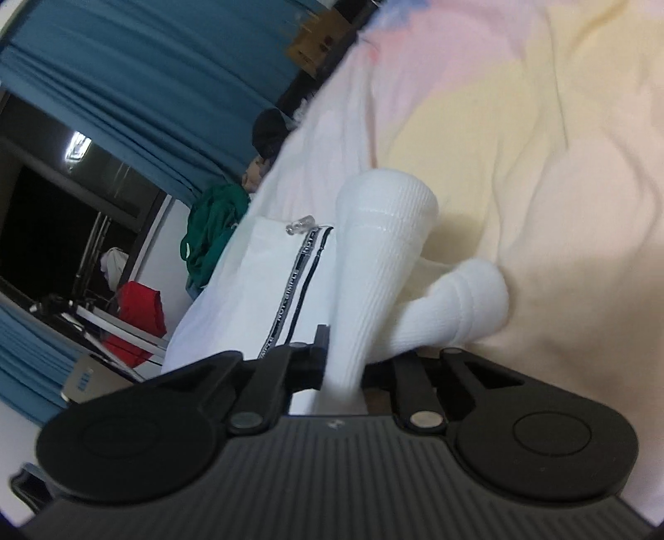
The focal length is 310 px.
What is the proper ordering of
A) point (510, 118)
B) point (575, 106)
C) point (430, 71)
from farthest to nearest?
point (430, 71), point (510, 118), point (575, 106)

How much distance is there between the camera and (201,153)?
1376mm

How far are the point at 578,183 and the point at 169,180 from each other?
1.568 m

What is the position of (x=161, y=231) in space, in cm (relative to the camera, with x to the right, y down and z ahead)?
(-94.7, -15.1, 144.2)

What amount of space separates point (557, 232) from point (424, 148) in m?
0.123

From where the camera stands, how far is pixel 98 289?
1.820m

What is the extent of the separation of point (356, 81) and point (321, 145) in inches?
4.28

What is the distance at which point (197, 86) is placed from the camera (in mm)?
1277

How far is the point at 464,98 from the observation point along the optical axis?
0.188m

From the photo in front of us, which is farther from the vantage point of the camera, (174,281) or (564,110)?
(174,281)

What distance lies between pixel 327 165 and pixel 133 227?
5.389 ft

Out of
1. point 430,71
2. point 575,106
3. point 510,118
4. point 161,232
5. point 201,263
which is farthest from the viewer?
point 161,232

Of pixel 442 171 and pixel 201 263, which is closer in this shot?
pixel 442 171

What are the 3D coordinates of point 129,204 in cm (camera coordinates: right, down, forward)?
(-118.9, -31.6, 143.2)

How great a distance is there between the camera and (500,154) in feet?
0.487

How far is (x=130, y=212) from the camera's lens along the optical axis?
1.445 metres

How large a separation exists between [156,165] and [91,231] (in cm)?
71.6

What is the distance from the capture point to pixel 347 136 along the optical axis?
0.993 ft

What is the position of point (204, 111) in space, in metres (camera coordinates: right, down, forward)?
(-0.683, -0.753, 1.325)

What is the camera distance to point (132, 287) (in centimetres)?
112.4

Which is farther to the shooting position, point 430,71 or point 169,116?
point 169,116

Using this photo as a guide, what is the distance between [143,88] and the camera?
1142 millimetres

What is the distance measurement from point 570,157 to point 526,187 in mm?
29
